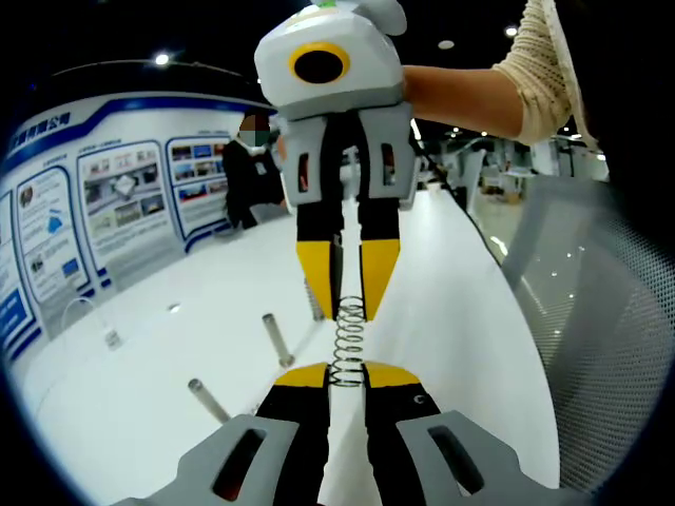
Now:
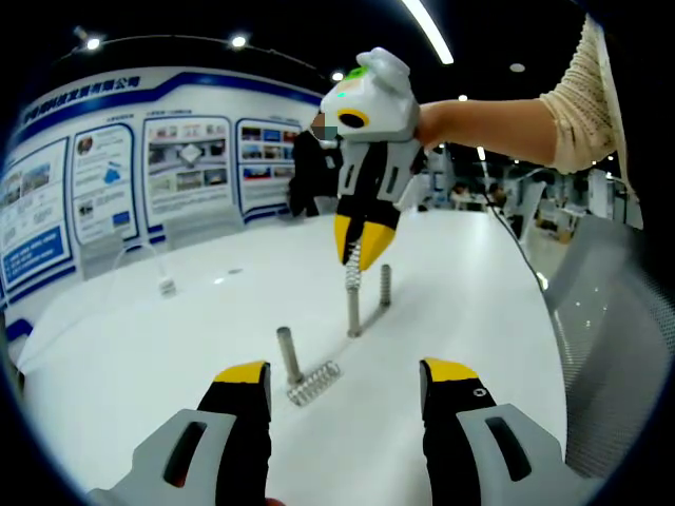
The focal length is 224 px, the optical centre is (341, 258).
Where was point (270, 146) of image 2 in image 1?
[202, 162]
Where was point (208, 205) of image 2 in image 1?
[150, 235]
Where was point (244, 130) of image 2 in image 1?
[174, 150]
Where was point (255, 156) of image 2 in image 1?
[188, 175]
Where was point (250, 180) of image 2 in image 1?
[187, 202]
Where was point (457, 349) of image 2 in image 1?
[412, 361]
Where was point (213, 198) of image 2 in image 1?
[154, 227]
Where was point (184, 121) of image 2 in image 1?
[114, 152]
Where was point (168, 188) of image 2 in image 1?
[108, 225]
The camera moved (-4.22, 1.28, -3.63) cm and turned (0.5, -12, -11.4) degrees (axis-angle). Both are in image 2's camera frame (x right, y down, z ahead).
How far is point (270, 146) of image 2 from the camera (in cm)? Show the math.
Match in image 1: (202, 162)
Lens distortion: too large to triangulate
Depth ≈ 223.7 cm
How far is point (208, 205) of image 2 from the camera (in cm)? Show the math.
Match in image 1: (150, 235)
Lens distortion: too large to triangulate
Depth ≈ 182.2 cm
